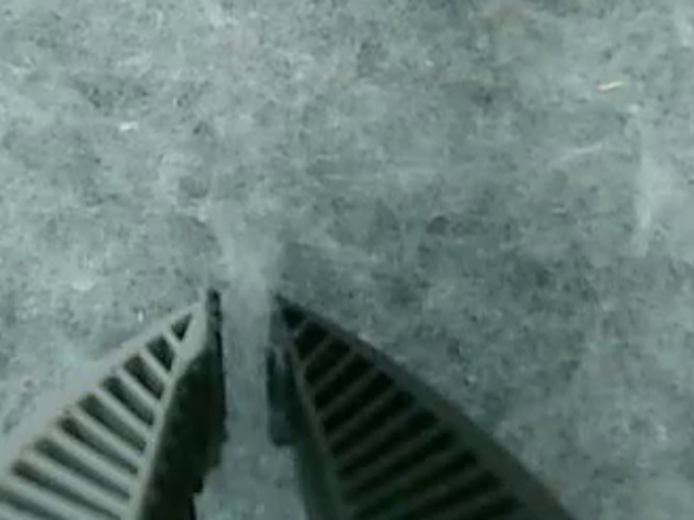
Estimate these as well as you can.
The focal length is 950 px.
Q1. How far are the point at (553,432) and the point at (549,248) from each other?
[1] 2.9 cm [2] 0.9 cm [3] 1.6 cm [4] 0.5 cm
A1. [1]

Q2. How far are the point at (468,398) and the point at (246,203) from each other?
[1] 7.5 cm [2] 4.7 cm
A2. [2]

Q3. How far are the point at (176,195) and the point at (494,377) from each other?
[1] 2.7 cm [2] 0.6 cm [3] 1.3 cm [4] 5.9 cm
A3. [4]

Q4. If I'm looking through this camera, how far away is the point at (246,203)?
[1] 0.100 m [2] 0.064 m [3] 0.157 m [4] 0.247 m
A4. [3]

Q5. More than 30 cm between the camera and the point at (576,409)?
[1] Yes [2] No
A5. [2]

